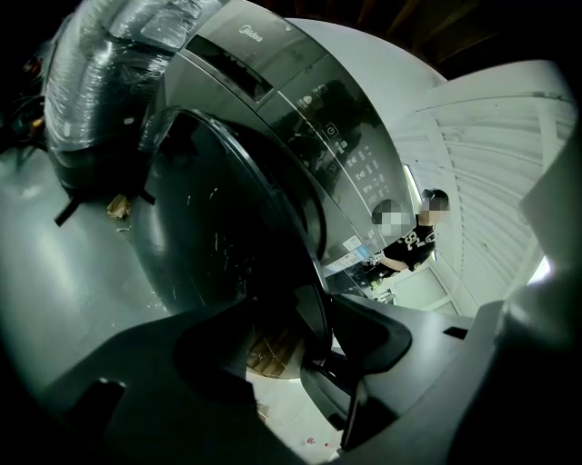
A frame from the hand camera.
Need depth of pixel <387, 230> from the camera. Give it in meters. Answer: I'd say 0.245 meters.
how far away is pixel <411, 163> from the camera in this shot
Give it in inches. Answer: It's 99.3 inches away.
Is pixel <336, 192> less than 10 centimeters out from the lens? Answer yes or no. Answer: no
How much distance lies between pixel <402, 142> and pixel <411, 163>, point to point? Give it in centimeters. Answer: About 57.4 centimeters, straight-line.
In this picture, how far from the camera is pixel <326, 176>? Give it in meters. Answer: About 0.195 meters.
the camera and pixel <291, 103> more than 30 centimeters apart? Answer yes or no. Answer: no
